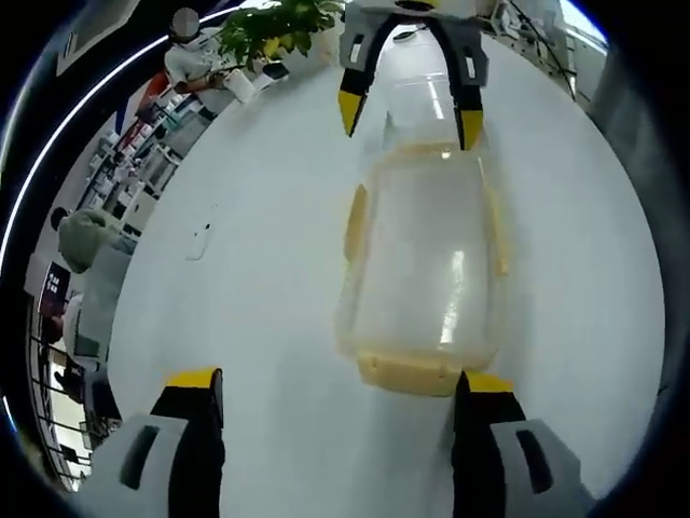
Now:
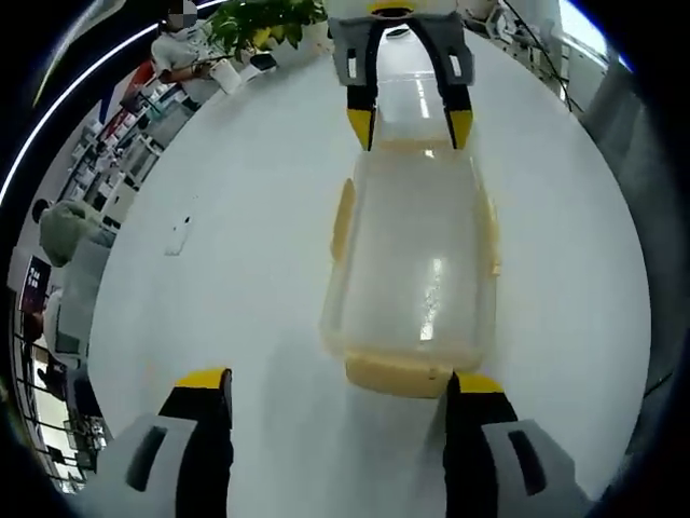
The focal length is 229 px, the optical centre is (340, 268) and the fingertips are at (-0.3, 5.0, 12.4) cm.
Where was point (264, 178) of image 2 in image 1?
[280, 186]
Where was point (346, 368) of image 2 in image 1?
[359, 369]
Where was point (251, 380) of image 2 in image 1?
[263, 383]
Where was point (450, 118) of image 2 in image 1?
[460, 117]
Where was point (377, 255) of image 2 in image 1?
[391, 258]
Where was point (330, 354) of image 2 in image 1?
[344, 356]
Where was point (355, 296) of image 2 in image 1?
[369, 298]
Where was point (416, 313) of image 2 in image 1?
[429, 314]
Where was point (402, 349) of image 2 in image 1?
[414, 350]
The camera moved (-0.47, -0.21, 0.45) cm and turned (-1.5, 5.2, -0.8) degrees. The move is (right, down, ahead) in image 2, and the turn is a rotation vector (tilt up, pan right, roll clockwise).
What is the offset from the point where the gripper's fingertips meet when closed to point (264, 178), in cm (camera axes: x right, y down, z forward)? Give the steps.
In image 1: (280, 186)
Lens distortion: small
Without the rotation = (280, 186) rotated by (1.5, -5.2, 0.8) degrees = (258, 176)
Shift in x = 258 − 264 = -6 px, too small to triangulate
Depth ≈ 24.3 cm
Right of the camera ≈ -8.9 cm
Down from the camera ≈ -10.5 cm
Offset = (right, down, depth) − fingertips = (-8.9, -10.5, 24.3) − (-0.3, 5.0, 12.4) = (-8.6, -15.5, 11.9) cm
Is that point where the fingertips would close? no
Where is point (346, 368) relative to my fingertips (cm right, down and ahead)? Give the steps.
In image 1: (359, 369)
Lens distortion: small
Without the rotation = (359, 369) rotated by (1.5, -5.2, 0.8) degrees = (337, 362)
Shift in x = 337 − 346 = -9 px, too small to triangulate
Depth ≈ 13.2 cm
Right of the camera ≈ 0.4 cm
Down from the camera ≈ 6.2 cm
Offset = (right, down, depth) − fingertips = (0.4, 6.2, 13.2) − (-0.3, 5.0, 12.4) = (0.7, 1.2, 0.8) cm
Is that point where the fingertips would close? maybe
